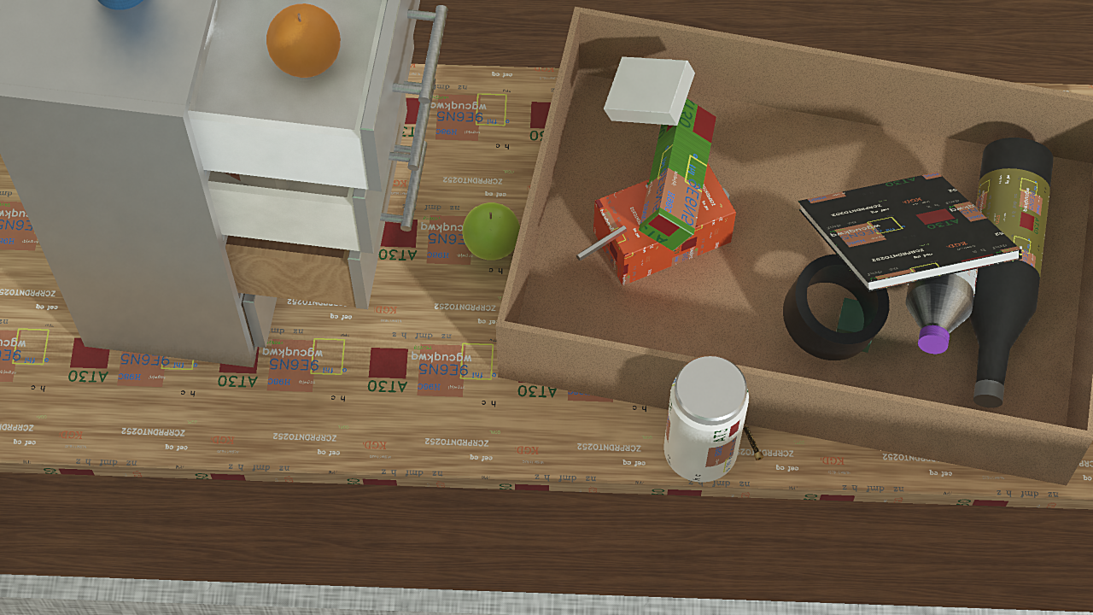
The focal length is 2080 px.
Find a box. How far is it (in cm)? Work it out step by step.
Pixel: (678, 178)
Endpoints: (651, 168), (704, 179)
Span in the image = √((704 - 651)² + (179 - 168)²) = 54 px
Physical span ≈ 5.7 cm
Depth = focal length × physical span / span in the image = 2080 × 5.7 / 54 = 219.6 cm
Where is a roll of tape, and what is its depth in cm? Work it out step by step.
Pixel: (815, 332)
Endpoints: (793, 284), (873, 338)
Span in the image = √((873 - 793)² + (338 - 284)²) = 97 px
Physical span ≈ 9.7 cm
Depth = focal length × physical span / span in the image = 2080 × 9.7 / 97 = 208.0 cm
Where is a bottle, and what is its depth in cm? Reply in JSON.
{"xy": [1015, 283], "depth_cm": 216.6}
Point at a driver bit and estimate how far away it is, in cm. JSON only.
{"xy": [601, 243], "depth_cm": 218.6}
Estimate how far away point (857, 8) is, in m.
3.537
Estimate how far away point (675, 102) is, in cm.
220.9
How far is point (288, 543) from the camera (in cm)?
309.0
